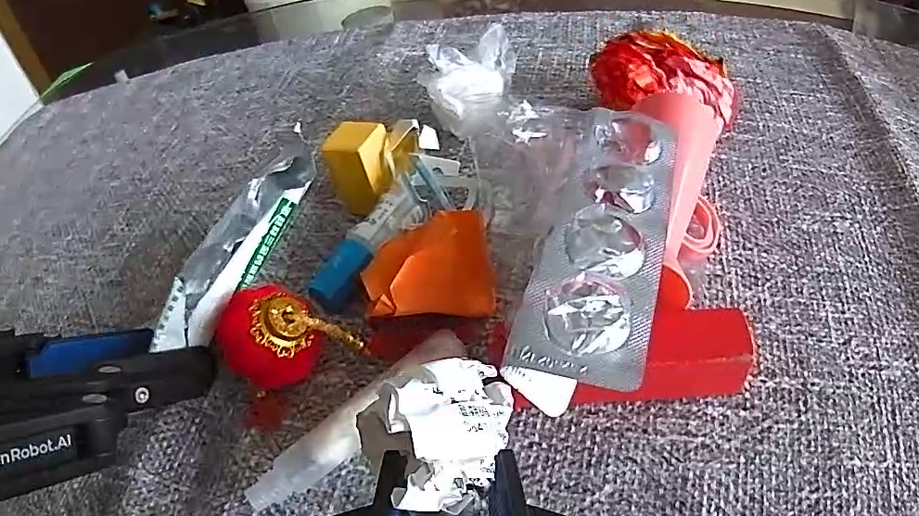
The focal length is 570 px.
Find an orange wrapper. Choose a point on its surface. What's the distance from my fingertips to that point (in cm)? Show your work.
Where the fingertips would meet: pixel (447, 488), depth ≈ 12.9 cm
Orange wrapper: pixel (435, 268), depth ≈ 18.5 cm
Ahead = object depth - fingertip depth = 18.5 - 12.9 = 5.6 cm
Right of the fingertips ≈ -0.3 cm
Down from the fingertips ≈ -5.7 cm
Total distance = sqrt(ahead^2 + right^2 + down^2) = sqrt(5.6^2 + (-0.3)^2 + (-5.7)^2) = 8.0 cm
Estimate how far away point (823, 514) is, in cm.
13.3
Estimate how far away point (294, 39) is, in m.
0.416
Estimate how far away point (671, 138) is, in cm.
18.0
